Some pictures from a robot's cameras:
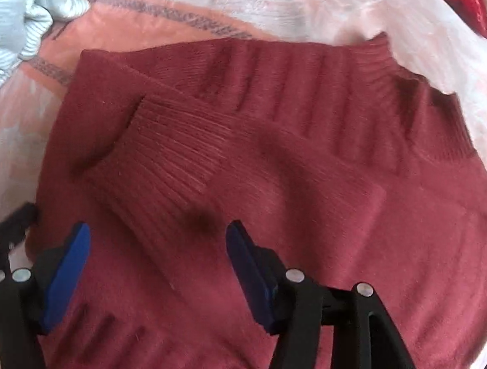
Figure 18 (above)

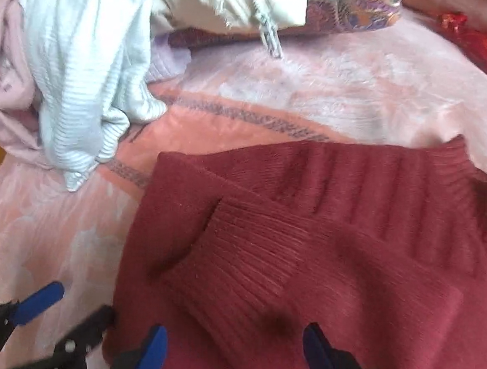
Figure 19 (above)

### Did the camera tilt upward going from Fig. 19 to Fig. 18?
no

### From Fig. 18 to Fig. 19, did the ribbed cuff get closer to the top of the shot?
no

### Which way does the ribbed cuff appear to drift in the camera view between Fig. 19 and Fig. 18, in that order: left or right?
left

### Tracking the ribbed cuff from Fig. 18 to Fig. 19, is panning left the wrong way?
yes

